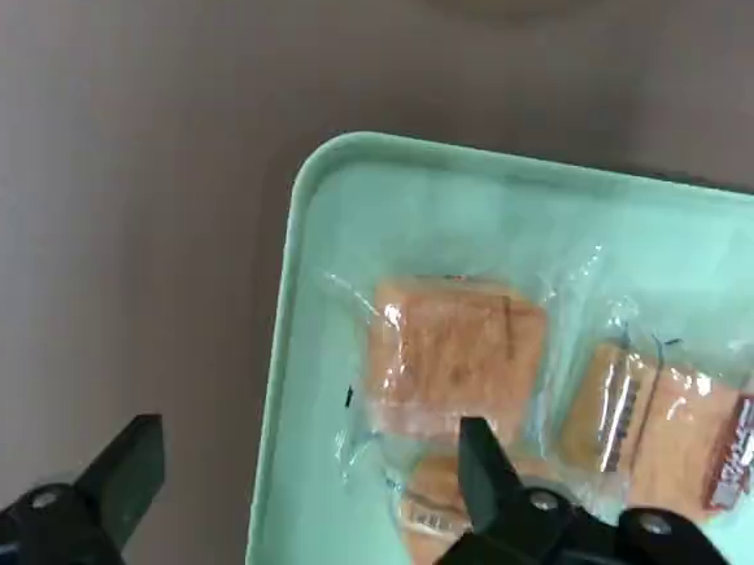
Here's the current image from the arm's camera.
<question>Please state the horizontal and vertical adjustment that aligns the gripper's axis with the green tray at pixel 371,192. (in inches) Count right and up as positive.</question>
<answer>[0.9, 2.8]</answer>
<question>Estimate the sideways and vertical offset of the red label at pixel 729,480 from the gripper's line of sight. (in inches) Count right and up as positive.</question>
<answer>[7.9, -2.7]</answer>
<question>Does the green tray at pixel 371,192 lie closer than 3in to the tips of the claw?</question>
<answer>No.</answer>
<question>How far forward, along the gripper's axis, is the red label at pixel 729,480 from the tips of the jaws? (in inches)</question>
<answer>3.5</answer>
